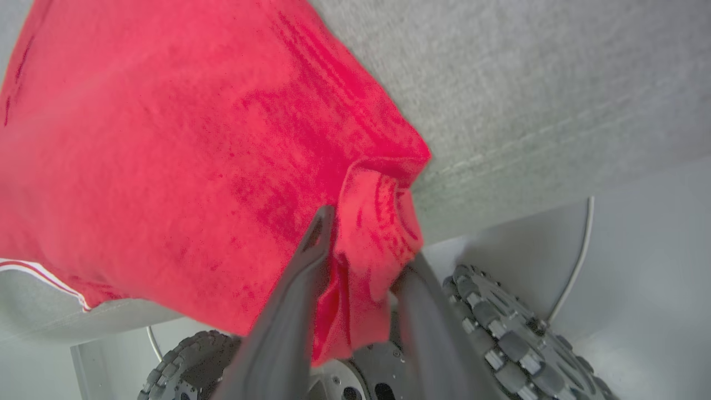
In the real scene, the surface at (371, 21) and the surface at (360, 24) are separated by 5 millimeters, point to point.
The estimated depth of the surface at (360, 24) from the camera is 108 millimeters.
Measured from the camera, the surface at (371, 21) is 107 millimeters away.
